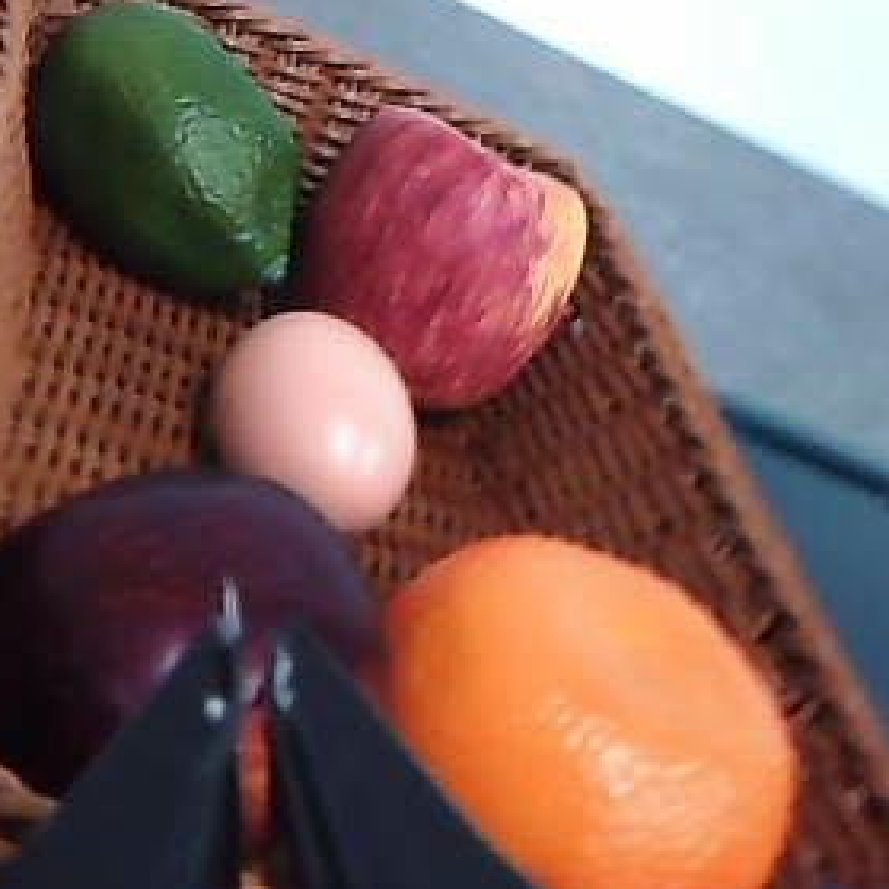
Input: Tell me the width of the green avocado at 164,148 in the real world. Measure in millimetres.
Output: Approximately 81 millimetres.
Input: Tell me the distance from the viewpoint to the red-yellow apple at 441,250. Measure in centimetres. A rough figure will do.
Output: 35 centimetres from the camera.
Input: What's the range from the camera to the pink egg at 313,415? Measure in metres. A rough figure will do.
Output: About 0.30 metres from the camera.
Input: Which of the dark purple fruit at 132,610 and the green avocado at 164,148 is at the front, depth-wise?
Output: Pretty sure it's the dark purple fruit.
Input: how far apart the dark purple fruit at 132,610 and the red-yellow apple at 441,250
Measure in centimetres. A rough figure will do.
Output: About 17 centimetres apart.
